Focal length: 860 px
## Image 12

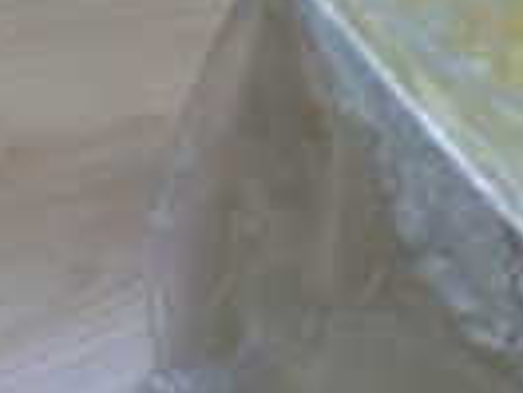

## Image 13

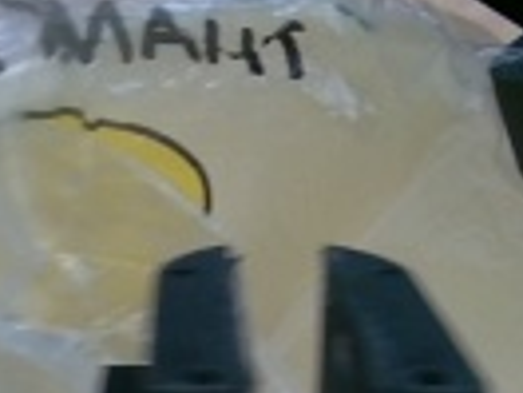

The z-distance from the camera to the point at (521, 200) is 18.1 centimetres.
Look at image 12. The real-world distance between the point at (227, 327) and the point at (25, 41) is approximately 21.0 centimetres.
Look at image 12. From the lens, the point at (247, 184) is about 17.9 centimetres away.
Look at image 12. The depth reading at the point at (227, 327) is 18.3 centimetres.
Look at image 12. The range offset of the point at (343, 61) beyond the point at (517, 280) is 2.0 centimetres.
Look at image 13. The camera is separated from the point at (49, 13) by 16.2 centimetres.
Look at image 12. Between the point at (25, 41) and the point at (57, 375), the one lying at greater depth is the point at (25, 41).
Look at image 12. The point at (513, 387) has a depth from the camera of 13.1 centimetres.
